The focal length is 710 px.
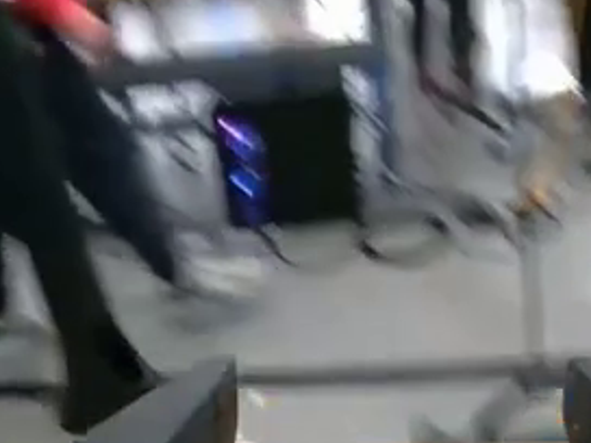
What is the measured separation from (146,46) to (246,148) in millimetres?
793

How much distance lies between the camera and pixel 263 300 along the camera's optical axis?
2049 millimetres

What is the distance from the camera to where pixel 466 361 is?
167.4cm

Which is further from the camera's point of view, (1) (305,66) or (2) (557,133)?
(2) (557,133)

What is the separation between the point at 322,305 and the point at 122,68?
1.20 meters

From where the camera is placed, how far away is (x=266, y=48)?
2332 millimetres

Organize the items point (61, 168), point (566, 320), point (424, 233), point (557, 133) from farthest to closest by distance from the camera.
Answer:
point (557, 133) → point (424, 233) → point (566, 320) → point (61, 168)

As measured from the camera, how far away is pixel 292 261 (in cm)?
223.8

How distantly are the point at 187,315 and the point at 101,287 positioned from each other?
47.4 centimetres

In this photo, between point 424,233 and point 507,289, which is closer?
point 507,289

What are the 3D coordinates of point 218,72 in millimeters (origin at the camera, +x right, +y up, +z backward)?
(-255, 495, -2405)

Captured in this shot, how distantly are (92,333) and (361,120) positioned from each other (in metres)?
1.20

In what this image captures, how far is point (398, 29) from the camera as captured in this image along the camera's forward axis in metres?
2.71

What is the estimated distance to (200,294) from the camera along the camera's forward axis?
2.14 m

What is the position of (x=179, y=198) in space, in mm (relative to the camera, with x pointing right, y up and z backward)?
(-455, 87, -2816)

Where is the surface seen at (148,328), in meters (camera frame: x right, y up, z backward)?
(-0.414, -0.307, -2.007)

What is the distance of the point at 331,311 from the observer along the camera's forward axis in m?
1.95

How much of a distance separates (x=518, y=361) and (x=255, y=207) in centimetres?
112.2

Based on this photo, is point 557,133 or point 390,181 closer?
point 390,181

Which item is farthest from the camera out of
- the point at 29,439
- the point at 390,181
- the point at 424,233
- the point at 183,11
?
the point at 183,11

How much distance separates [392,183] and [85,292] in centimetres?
132.6

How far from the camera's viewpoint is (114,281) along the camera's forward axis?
229.3 cm

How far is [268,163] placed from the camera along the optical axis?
237.7 cm
